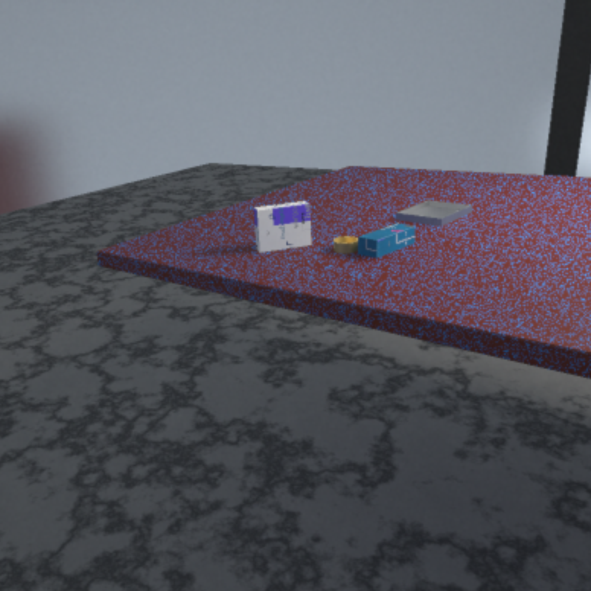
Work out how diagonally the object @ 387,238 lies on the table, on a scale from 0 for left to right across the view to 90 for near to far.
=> 45°
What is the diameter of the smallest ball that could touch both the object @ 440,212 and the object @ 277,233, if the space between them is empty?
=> 21.2 centimeters
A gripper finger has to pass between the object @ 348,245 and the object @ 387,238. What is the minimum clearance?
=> 1.1 centimeters
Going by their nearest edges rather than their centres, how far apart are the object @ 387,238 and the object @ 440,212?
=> 11.4 centimeters
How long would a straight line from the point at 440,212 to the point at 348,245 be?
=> 30.0 centimeters
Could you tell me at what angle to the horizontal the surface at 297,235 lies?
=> 90°
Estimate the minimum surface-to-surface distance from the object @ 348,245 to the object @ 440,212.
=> 18.6 centimeters
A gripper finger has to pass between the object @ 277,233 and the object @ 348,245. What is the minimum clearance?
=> 4.5 centimeters
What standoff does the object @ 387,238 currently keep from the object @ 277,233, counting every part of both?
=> 9.5 centimeters
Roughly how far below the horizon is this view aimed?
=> 22°
